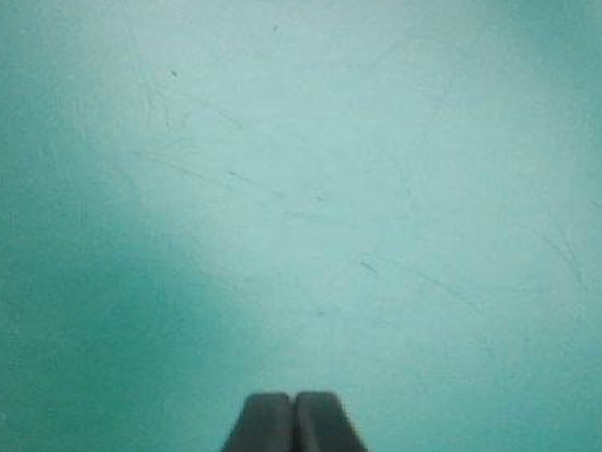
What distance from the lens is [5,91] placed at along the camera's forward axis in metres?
0.281

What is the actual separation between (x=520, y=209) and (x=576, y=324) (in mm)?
49

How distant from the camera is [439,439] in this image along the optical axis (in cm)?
30.2

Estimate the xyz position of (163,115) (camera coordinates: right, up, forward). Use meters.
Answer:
(-0.049, 0.039, 0.289)

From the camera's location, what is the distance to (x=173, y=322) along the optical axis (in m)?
0.288

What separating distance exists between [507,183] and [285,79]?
92mm

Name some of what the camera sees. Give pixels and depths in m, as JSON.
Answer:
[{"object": "point", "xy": [293, 406], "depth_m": 0.109}]

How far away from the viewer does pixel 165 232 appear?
11.34 inches

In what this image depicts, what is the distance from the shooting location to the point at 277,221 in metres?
0.294

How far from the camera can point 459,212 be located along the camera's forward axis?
0.305 m

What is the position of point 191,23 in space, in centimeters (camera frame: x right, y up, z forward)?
(-3.9, 7.2, 29.1)

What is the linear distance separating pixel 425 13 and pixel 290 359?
13.7 centimetres

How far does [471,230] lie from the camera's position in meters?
0.306

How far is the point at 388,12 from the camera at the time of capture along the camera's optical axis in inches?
11.92

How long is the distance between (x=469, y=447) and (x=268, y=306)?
3.64 inches
